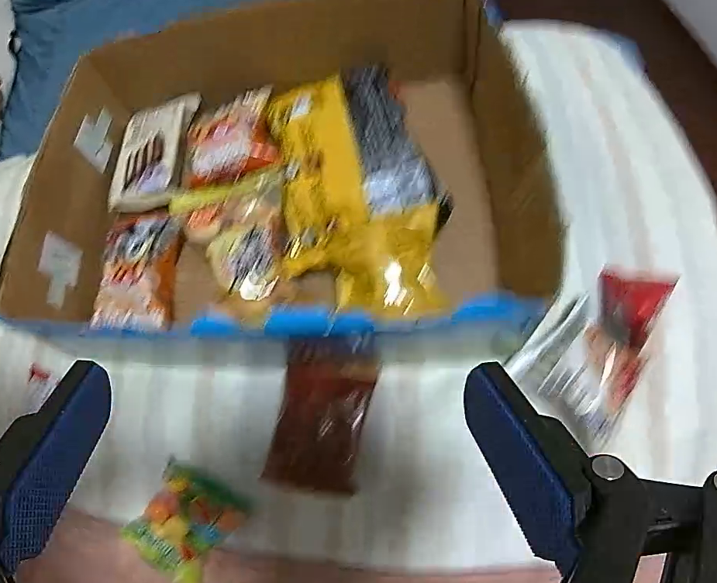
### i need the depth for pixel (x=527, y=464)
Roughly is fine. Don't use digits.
Ninety millimetres.

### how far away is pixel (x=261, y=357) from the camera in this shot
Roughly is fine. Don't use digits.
Two hundred ninety-three millimetres.

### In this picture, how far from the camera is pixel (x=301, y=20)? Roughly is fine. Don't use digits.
Three hundred thirty-seven millimetres.

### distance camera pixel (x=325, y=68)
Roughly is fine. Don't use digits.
Three hundred eighty-three millimetres.

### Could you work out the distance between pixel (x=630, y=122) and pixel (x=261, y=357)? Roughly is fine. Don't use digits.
Three hundred sixty-two millimetres.

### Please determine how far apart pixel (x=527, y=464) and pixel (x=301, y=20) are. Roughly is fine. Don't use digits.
Three hundred sixty millimetres.

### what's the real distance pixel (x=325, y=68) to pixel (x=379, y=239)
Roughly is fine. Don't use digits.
One hundred seventy-seven millimetres.

